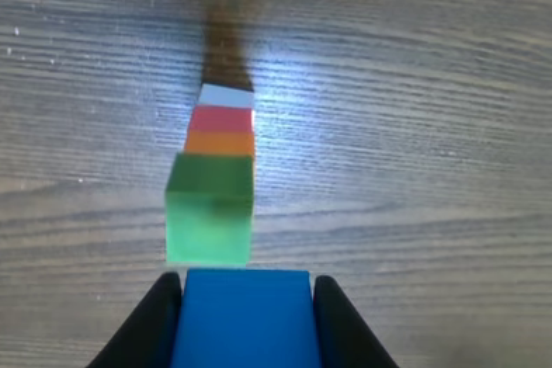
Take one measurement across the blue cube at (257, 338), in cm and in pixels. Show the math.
Real span: about 2.3 cm
Opposite edges: (176, 338), (316, 338)
Apparent span = 316 - 176 = 140 px
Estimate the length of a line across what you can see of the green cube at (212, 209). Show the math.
Real span: about 2.5 cm
Opposite edges: (166, 207), (252, 211)
Apparent span = sqrt((252 - 166)^2 + (211 - 207)^2) = 86 px
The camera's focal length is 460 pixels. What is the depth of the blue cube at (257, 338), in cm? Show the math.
Distance = focal length * real span / apparent span = 460 * 2.3 / 140 = 7.6 cm
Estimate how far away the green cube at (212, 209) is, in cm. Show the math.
Distance = focal length * real span / apparent span = 460 * 2.5 / 86 = 13.4 cm
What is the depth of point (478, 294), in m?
0.280
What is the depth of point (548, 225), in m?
0.257
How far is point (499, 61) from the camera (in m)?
0.216
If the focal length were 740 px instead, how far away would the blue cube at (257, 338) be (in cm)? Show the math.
Distance = focal length * real span / apparent span = 740 * 2.3 / 140 = 12.2 cm
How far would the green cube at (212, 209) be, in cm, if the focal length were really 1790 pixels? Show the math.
Distance = focal length * real span / apparent span = 1790 * 2.5 / 86 = 52.0 cm
